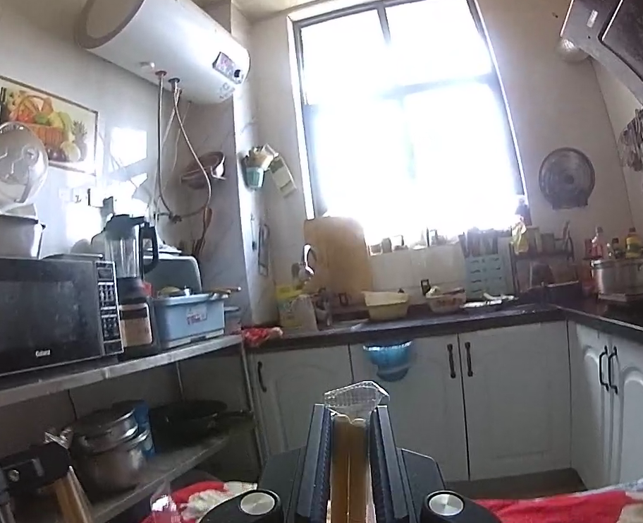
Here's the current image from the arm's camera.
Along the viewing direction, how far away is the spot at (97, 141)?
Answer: 1.55 metres
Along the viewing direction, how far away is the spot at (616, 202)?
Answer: 1.74 metres
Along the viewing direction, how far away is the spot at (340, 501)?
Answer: 0.10 metres
